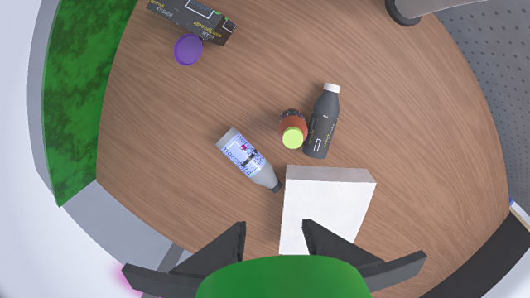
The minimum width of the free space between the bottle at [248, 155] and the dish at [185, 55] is 15.7 cm.
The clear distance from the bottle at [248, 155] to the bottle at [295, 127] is 6.8 cm.
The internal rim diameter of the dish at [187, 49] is 6.9 cm.
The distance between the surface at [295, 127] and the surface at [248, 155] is 12.9 cm.
